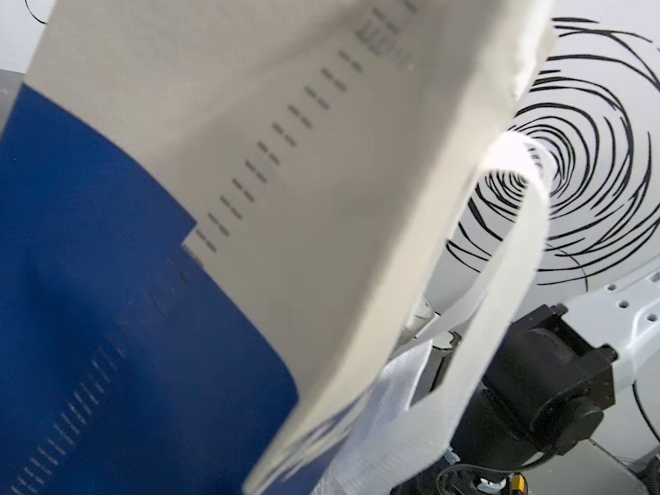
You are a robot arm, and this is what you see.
Comparing how far pixel <232, 92> and pixel <646, 123> are from the camera, the farther is pixel <646, 123>.
The segment joining pixel <488, 461> and pixel <631, 301> has a length of 16.4 cm.
The distance separating pixel <257, 39> and pixel <646, 123> is roughly 71.1 cm.
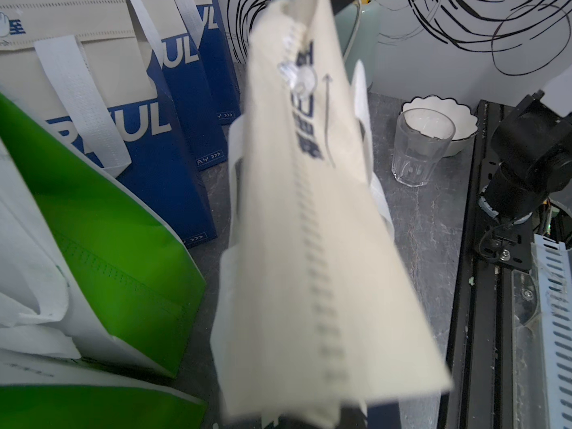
Comparing how far the scalloped white bowl located at <464, 125> and pixel <126, 81> are from the camera, the farther is the scalloped white bowl located at <464, 125>.
The segment joining the scalloped white bowl located at <464, 125> and pixel <126, 81> has a length of 48.4 cm.
The distance separating pixel <421, 266> and pixel <102, 11> is roughly 40.2 cm.
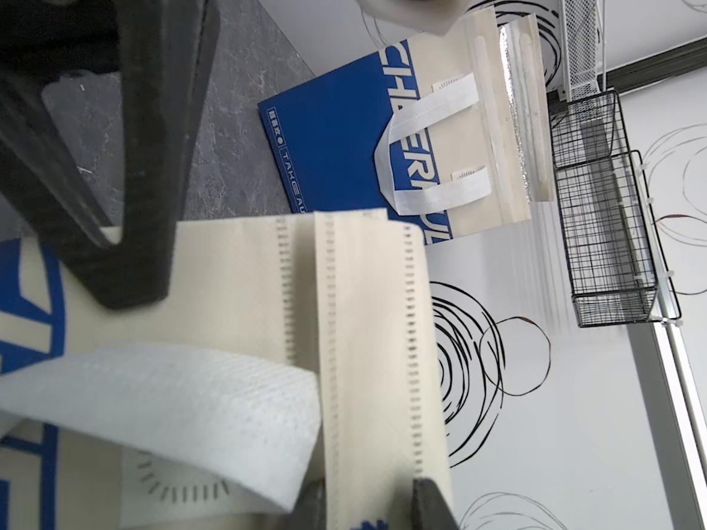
Comparing how far the cream top strip located at <370, 346> and pixel <682, 324> are from the camera, the farther is pixel <682, 324>.
The segment joining the cream top strip located at <370, 346> and pixel <427, 478> has a length of 3.1 cm.
The distance separating pixel <586, 111> and pixel <668, 422> is roughly 46.6 cm.
